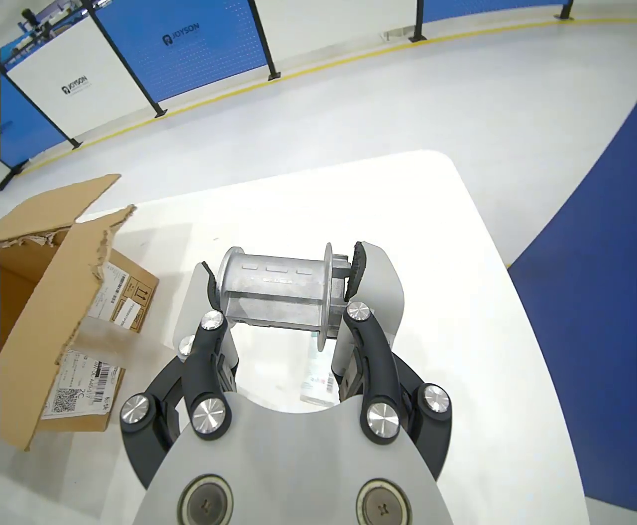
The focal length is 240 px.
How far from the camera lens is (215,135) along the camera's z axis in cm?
205.0

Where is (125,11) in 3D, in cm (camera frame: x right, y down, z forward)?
(-156.8, -219.3, 191.2)

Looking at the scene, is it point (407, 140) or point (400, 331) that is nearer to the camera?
point (400, 331)

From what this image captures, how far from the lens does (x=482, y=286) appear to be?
0.961 feet

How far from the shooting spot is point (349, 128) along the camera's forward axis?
1.632 meters

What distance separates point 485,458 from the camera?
20.9cm

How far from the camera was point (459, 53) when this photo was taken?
6.044 feet

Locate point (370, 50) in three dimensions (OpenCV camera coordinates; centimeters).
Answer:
(65.7, -203.4, 223.3)

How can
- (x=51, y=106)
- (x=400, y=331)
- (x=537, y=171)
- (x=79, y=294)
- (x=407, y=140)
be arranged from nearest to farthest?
(x=79, y=294) < (x=400, y=331) < (x=537, y=171) < (x=407, y=140) < (x=51, y=106)

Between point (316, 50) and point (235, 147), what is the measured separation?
1.416m

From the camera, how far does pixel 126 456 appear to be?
0.287 metres

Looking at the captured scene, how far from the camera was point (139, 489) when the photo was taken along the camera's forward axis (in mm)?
263

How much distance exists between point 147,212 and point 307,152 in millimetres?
1259

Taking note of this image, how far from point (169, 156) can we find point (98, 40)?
140.9 cm

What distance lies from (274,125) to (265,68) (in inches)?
40.24

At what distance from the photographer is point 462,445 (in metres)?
0.219

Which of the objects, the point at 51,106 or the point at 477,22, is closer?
the point at 477,22
